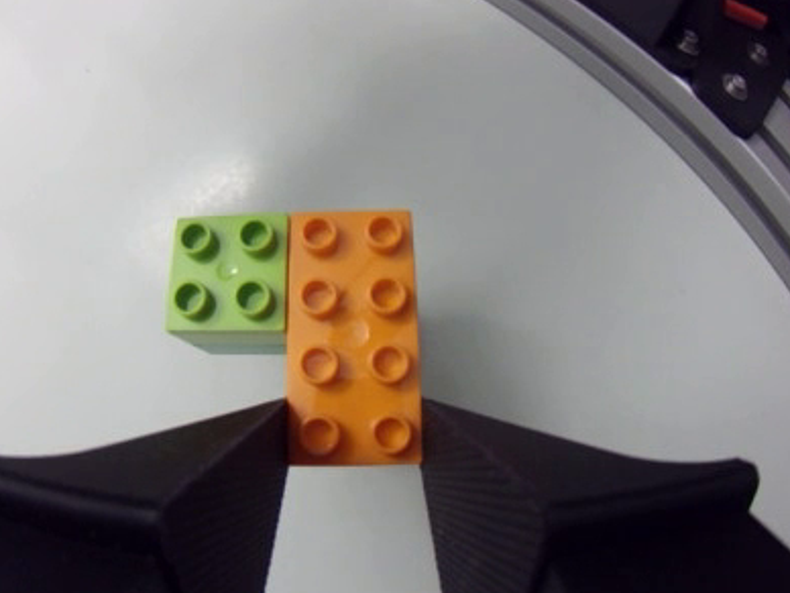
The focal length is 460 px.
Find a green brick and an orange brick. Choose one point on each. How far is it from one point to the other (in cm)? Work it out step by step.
Green brick: at (224, 304), depth ~ 11.6 cm
Orange brick: at (353, 292), depth ~ 11.6 cm
Gap across the image ~ 3.3 cm
Depth gap = 11.6 - 11.6 = 0.0 cm
Straight-line distance = sqrt(gap across the image**2 + depth gap**2) = sqrt(3.3**2 + 0.0**2) = 3.3 cm
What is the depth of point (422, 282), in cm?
18.8
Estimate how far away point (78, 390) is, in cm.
20.2
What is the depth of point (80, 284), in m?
0.217
